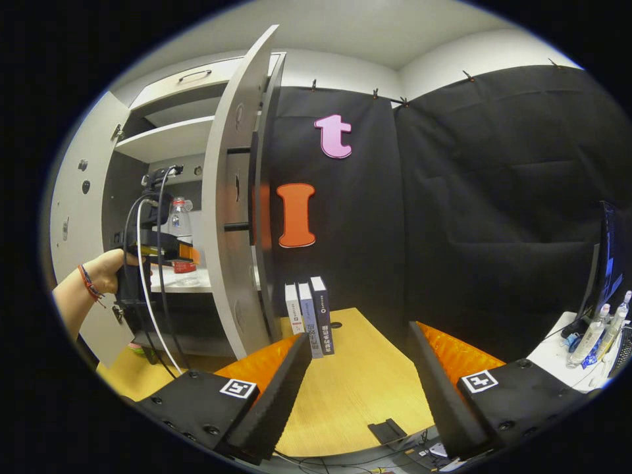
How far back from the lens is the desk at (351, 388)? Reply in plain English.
From where the picture was taken, the desk at (351, 388) is about 38.6 centimeters away.
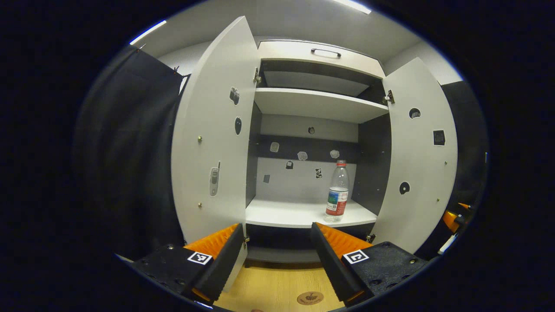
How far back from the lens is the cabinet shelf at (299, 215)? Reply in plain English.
From where the picture was taken, the cabinet shelf at (299, 215) is about 43.7 centimeters away.
